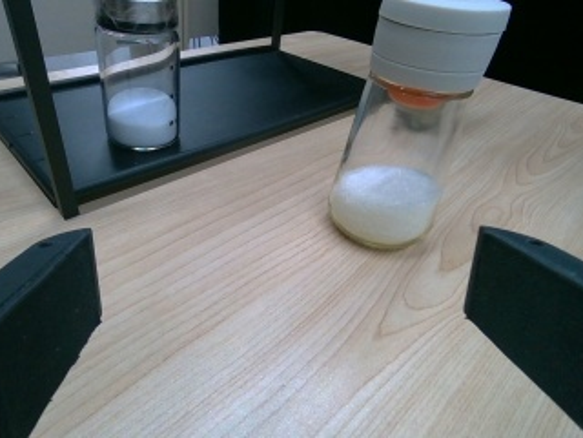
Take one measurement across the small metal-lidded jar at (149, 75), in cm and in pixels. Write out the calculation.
Real size ≈ 5.7 cm
Opposite edges: (101, 75), (177, 75)
Size in the image = 177 - 101 = 76 px
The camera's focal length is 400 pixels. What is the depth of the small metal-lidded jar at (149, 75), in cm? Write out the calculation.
Depth = focal length · real size / size in the image = 400 · 5.7 / 76 = 30.0 cm
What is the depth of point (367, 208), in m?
0.235
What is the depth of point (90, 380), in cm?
16.3
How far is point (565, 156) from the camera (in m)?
0.385
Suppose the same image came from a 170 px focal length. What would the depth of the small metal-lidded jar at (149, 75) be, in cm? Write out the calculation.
Depth = focal length · real size / size in the image = 170 · 5.7 / 76 = 12.8 cm
